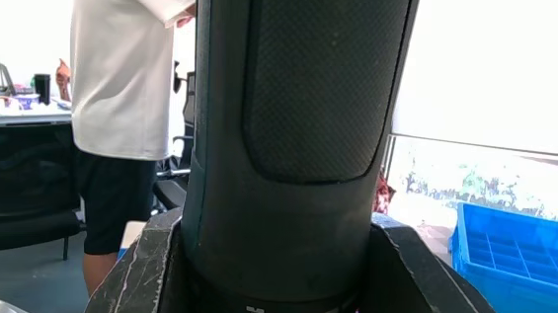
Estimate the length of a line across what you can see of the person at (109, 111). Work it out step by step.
True size ≈ 24.6 cm
Edges: (72, 104), (168, 123)
Apparent size = √((168 - 72)² + (123 - 104)²) = 98 px
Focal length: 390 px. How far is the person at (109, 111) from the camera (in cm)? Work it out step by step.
Distance = focal length · true size / apparent size = 390 · 24.6 / 98 = 97.9 cm
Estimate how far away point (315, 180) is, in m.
0.064
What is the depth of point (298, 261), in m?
0.070
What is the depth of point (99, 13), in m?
0.899
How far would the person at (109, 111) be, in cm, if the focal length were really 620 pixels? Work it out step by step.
Distance = focal length · true size / apparent size = 620 · 24.6 / 98 = 155.6 cm
